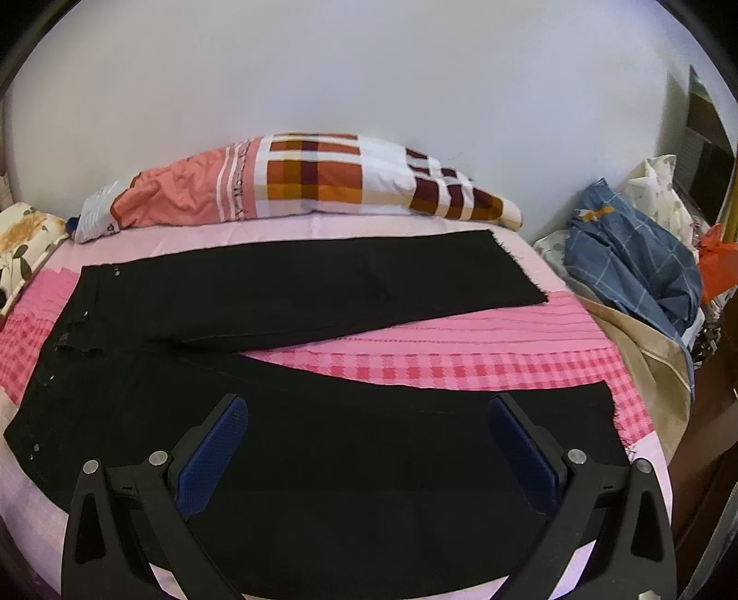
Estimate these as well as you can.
Q1. Pick the farther one: pixel 152,303 or pixel 195,202.
A1. The farther one is pixel 195,202.

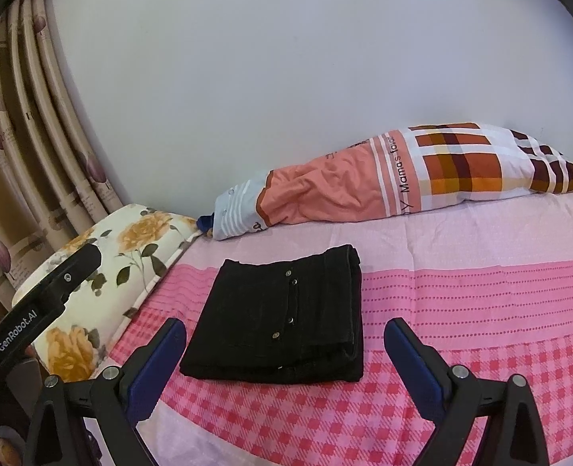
Q2. Pick the farther one: pixel 133,192 or pixel 252,188.
A2. The farther one is pixel 133,192.

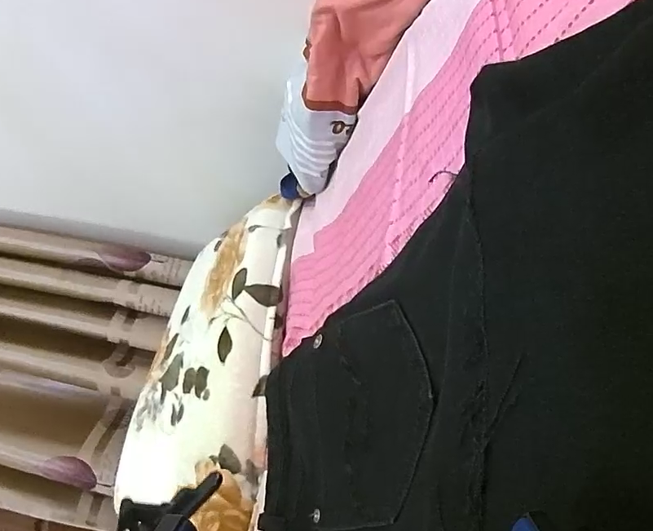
Q3. Pick the farther one: pixel 126,447 or pixel 204,496.
A3. The farther one is pixel 126,447.

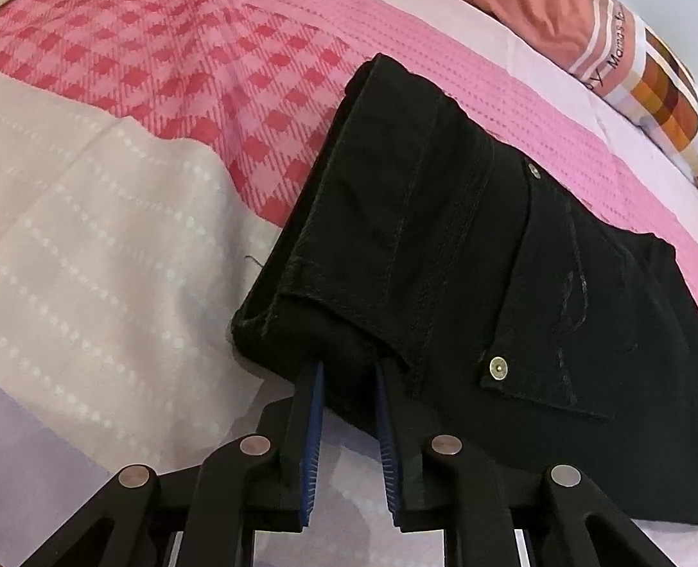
Q4. Pick the farther one: pixel 415,42 or pixel 377,167.
A4. The farther one is pixel 415,42.

